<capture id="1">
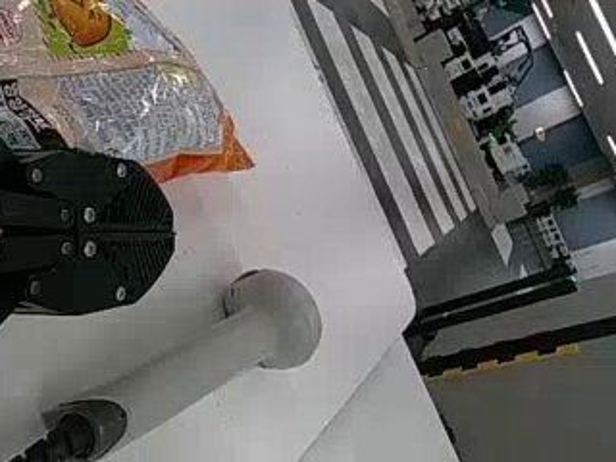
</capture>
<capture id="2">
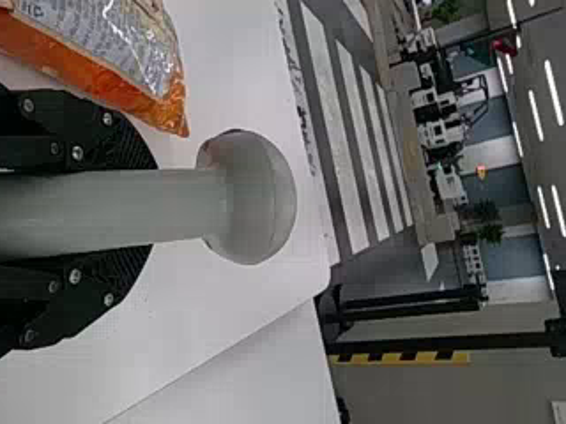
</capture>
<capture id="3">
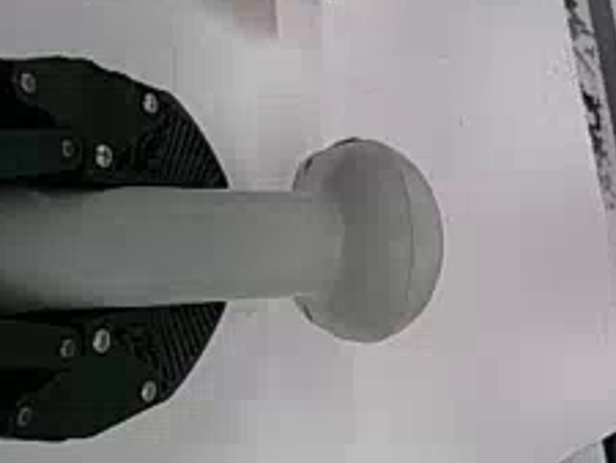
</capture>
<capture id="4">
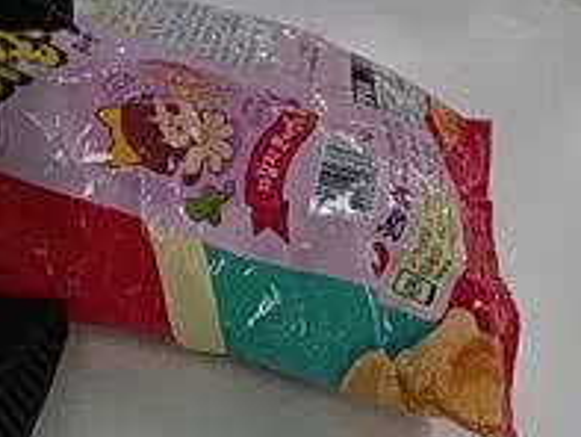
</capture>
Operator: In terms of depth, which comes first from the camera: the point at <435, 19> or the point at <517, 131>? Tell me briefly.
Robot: The point at <517, 131>.
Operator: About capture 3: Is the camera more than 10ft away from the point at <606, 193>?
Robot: No
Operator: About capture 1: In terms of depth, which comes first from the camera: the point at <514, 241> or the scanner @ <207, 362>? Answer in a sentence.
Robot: The nearer one is the scanner @ <207, 362>.
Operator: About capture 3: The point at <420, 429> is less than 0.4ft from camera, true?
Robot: No
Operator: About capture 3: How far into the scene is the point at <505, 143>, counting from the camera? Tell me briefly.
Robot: About 1.4ft.
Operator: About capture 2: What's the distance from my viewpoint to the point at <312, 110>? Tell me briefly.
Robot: Depth: 10.0ft.
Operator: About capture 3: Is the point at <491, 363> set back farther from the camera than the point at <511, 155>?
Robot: No
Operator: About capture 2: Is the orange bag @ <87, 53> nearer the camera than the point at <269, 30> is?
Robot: Yes
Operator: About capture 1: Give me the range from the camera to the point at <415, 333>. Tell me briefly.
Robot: About 7.6ft from the camera.
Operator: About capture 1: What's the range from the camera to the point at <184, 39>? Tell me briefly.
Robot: Around 1.3ft.
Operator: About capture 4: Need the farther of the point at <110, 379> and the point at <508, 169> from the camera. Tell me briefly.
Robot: Looks like the point at <508, 169>.
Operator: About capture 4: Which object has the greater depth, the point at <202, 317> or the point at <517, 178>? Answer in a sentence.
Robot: It would be the point at <517, 178>.
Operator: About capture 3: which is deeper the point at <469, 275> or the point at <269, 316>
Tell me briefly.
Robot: The point at <469, 275>.
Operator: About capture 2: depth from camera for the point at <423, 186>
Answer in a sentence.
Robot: It's roughly 23.8ft from the lens.
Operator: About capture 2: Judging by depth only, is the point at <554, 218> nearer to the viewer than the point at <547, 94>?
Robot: No
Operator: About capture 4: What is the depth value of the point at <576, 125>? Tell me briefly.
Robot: Roughly 1.4ft.
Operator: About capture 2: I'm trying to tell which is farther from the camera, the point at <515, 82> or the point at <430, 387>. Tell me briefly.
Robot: the point at <515, 82>
